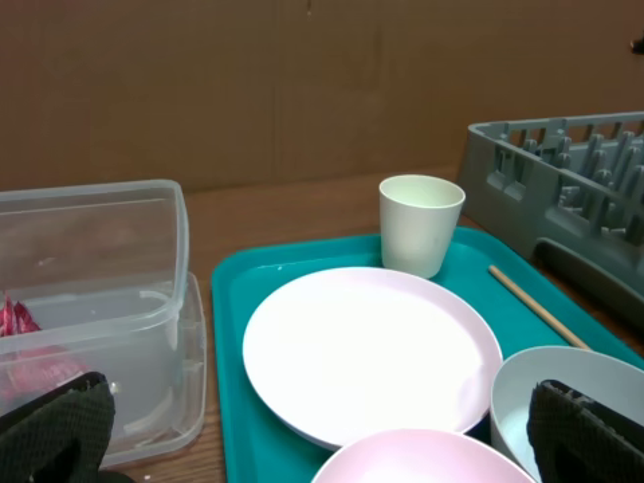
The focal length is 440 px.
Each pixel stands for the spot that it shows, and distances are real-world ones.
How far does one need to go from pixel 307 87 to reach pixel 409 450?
0.48 meters

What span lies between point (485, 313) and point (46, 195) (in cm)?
37.8

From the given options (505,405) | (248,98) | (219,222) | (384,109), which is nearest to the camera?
(505,405)

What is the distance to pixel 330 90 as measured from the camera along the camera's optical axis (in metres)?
0.60

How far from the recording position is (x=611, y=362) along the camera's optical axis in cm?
28.1

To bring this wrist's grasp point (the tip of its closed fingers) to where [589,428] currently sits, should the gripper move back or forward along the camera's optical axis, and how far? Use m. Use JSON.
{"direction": "back", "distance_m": 0.020}

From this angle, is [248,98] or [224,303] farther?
[248,98]

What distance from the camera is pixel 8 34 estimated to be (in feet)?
1.51

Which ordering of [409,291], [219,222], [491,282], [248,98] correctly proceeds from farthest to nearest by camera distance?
1. [248,98]
2. [219,222]
3. [491,282]
4. [409,291]

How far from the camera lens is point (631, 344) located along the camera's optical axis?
362mm

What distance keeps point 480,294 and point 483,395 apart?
136 mm

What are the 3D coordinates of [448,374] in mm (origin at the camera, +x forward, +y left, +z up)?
(317, -92, -97)

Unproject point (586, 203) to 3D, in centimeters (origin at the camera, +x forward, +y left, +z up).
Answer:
(40.5, -24.9, 3.6)

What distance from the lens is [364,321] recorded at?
0.37 meters

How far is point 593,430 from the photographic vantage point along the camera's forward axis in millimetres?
74

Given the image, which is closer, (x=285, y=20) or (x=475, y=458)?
(x=475, y=458)

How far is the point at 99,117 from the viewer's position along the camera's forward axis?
526mm

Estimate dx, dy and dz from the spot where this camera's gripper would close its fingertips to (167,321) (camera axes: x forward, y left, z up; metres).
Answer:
(0.123, 0.077, -0.006)

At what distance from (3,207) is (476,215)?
49.0 cm

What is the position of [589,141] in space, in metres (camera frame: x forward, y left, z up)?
(0.610, -0.378, 0.141)

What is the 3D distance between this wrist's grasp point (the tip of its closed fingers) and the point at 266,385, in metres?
0.21

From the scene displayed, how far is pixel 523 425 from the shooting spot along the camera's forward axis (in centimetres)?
27.5

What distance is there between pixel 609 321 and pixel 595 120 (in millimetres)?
355

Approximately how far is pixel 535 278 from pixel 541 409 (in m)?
0.36

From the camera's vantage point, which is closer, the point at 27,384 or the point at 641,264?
the point at 27,384

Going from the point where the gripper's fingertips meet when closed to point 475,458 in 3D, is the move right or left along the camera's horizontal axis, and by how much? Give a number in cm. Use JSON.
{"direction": "right", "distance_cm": 7.8}

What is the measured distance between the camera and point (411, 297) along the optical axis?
386 mm
